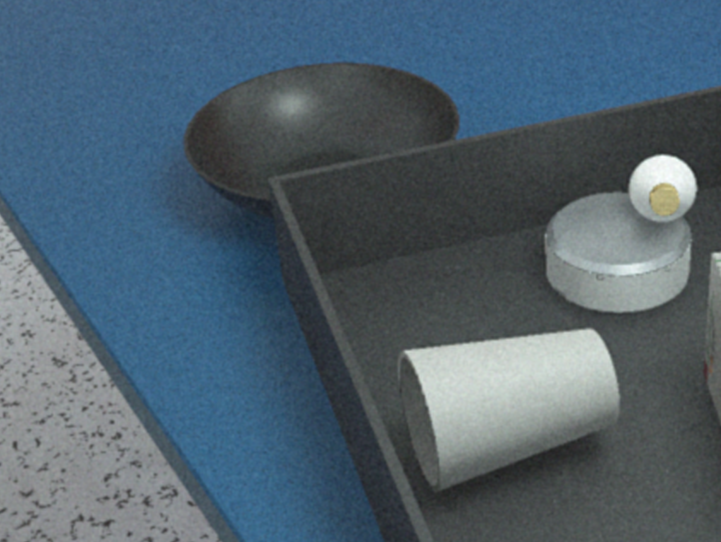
From the viewpoint of this photo, the bulb @ column 662, row 188 is 80.6 cm away.
From the lens, the cup @ column 503, row 400 is about 69.8 cm away.
The nearer to the camera, of the bowl @ column 311, row 125 and the surface at column 169, row 418, is the surface at column 169, row 418.
The photo places the surface at column 327, row 269 at a depth of 89.7 cm.
The surface at column 354, row 390 has a depth from the camera of 69.9 cm.
Comparing the surface at column 600, row 532 and the surface at column 539, row 139, the smaller distance from the camera belongs to the surface at column 600, row 532.
The surface at column 204, row 134 has a depth from the camera of 98.6 cm.
